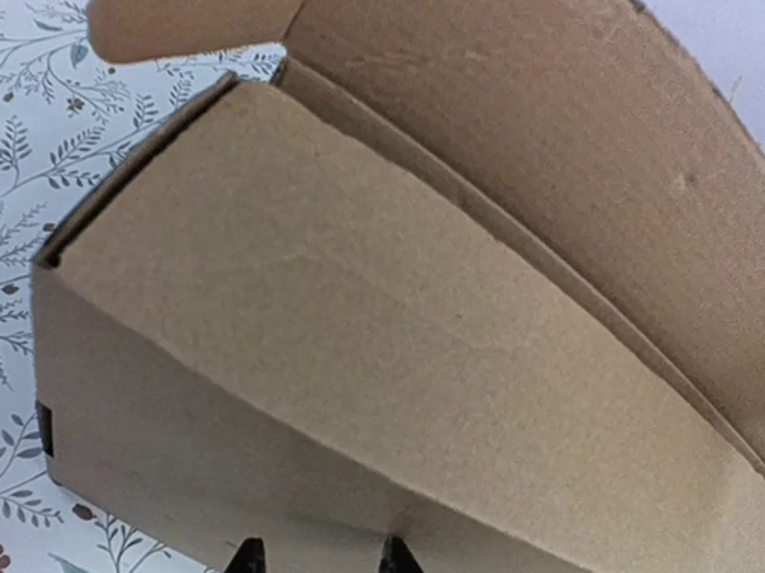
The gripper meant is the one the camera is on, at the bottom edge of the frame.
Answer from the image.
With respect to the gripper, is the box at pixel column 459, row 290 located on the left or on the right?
right
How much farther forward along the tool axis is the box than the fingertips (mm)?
22
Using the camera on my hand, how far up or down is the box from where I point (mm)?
up 49
